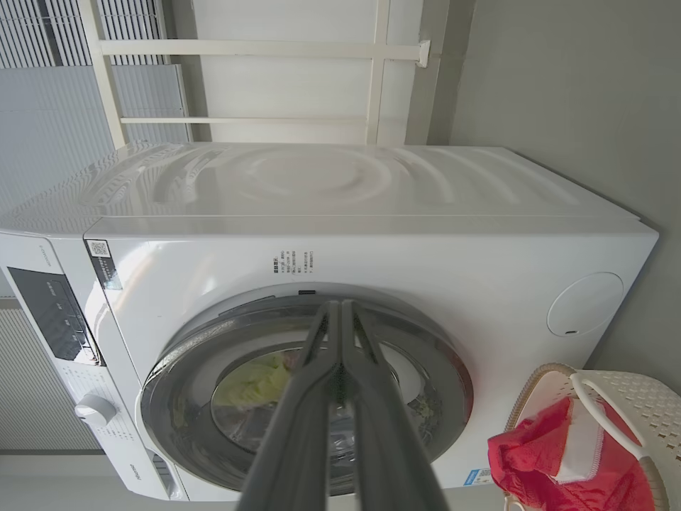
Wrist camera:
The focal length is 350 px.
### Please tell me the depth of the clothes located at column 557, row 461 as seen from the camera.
0.405 m.

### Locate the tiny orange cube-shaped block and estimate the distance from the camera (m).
No tiny orange cube-shaped block visible.

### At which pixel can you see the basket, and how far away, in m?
column 670, row 441, 0.310 m

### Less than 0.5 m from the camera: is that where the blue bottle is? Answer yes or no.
Not in this picture.

